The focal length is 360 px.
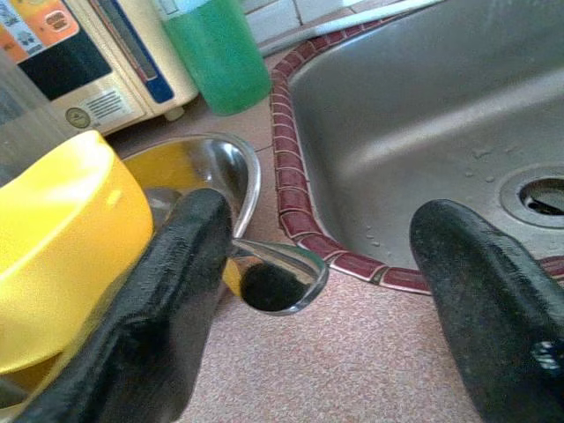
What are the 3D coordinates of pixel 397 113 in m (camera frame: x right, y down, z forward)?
(0.130, -0.112, 0.402)

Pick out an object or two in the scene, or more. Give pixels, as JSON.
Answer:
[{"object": "metal spoon", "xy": [275, 275]}]

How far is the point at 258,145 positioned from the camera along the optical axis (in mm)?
240

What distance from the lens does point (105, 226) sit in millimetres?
130

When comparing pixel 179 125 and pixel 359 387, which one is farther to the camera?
pixel 179 125

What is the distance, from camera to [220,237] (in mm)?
87

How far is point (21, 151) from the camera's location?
0.718 ft

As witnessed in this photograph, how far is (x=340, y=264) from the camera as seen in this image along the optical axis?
0.442 feet

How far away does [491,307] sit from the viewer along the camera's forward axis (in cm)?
6.6

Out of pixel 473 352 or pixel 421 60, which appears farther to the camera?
pixel 421 60

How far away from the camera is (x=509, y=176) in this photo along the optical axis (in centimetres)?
34.5

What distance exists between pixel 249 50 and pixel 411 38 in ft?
0.594

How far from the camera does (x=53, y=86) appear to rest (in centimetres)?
27.8

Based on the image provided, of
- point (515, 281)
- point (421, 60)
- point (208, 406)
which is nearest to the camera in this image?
point (515, 281)

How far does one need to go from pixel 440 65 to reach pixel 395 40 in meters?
0.060

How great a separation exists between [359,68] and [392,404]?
1.129 feet

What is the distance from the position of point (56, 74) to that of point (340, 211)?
275mm

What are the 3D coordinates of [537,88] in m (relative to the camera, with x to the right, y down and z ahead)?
(0.283, -0.137, 0.391)
